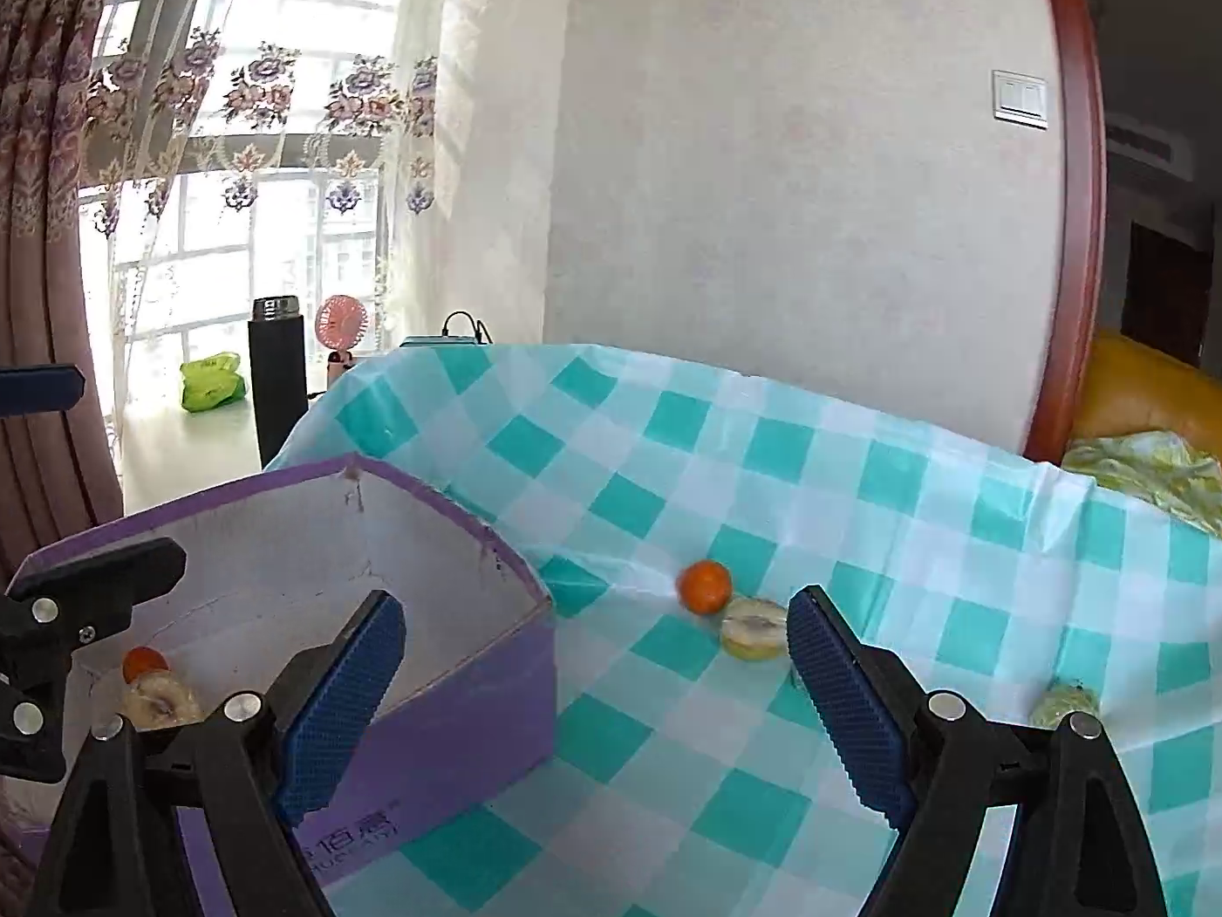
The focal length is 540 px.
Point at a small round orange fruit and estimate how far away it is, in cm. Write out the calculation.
Pixel: (704, 589)
Endpoints: (677, 587), (732, 587)
Apparent size = 732 - 677 = 55 px
Physical size ≈ 4.5 cm
Distance from the camera = focal length × physical size / apparent size = 540 × 4.5 / 55 = 44.2 cm
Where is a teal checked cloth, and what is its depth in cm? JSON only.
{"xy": [693, 852], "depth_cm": 23.1}
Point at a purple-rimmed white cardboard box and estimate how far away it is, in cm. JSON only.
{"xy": [287, 550], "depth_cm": 38.0}
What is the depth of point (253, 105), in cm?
70.1
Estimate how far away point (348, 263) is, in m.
1.21
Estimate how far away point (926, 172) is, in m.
0.62
